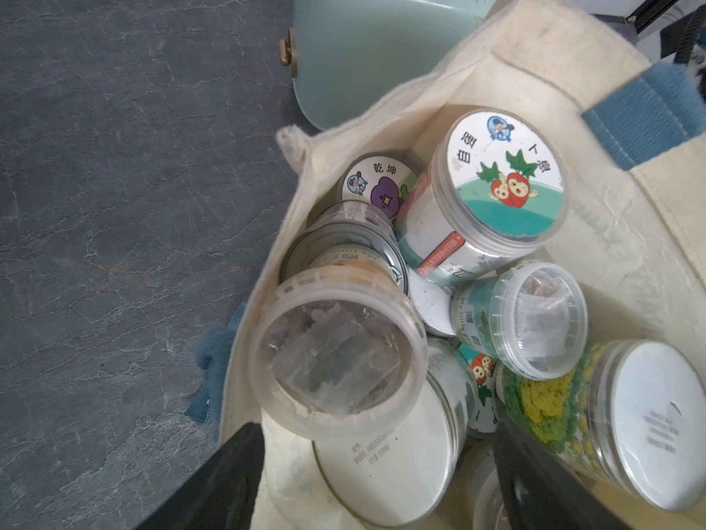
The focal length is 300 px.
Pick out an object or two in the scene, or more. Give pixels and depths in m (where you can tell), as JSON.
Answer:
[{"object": "clear-lidded jar", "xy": [337, 353]}, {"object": "bag", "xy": [621, 238], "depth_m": 0.181}]

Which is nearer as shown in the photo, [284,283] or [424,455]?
[284,283]

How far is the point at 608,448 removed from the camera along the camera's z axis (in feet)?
0.50

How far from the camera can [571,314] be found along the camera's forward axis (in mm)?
181

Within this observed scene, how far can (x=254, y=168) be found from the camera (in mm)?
323

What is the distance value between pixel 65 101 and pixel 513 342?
42.3cm

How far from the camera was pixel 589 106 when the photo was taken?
158mm

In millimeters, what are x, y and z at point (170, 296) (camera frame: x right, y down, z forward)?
(-165, 27, 286)

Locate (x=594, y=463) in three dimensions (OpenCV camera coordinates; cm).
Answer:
(14.2, 10.9, 16.1)

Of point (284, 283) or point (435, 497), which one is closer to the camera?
point (284, 283)

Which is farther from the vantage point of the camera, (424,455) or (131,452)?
(131,452)

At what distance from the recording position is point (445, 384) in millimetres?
163

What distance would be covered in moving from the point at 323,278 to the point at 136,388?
25.4 cm

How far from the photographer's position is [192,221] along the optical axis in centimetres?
30.1

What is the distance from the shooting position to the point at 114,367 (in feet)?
0.88

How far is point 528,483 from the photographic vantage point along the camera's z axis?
0.07 meters

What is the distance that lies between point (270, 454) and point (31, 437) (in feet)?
0.78

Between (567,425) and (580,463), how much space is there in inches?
0.89
